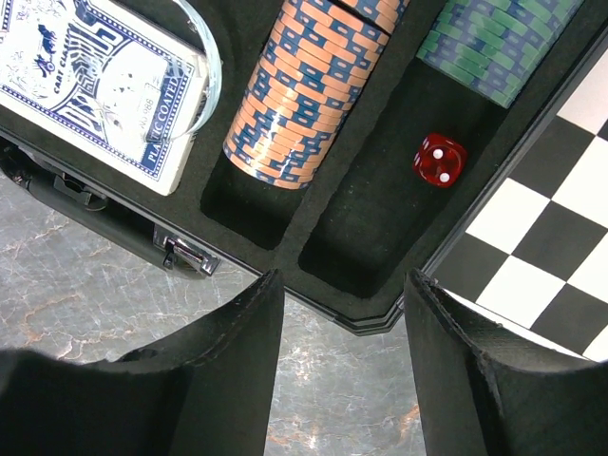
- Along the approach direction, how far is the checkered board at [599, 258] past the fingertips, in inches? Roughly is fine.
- The checkered board at [599, 258]: 2 in.
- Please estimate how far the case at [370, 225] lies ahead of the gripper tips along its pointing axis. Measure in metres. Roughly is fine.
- Approx. 0.05 m.
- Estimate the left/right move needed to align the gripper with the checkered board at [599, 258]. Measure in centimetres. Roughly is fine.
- 14 cm to the right.
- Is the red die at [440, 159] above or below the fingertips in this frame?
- The red die at [440, 159] appears above the fingertips in the frame.
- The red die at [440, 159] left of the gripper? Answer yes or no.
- No.
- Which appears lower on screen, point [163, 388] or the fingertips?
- Point [163, 388] is lower in the 2D image.
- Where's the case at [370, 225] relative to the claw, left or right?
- My answer: right.
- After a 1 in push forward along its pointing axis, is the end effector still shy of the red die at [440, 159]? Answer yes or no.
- Yes.
